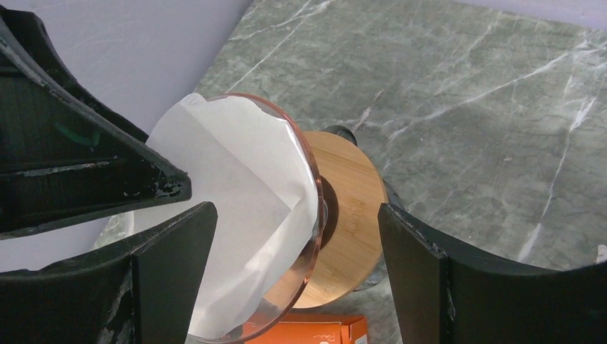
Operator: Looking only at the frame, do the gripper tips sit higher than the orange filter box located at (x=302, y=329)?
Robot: yes
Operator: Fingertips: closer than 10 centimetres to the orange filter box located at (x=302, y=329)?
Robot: no
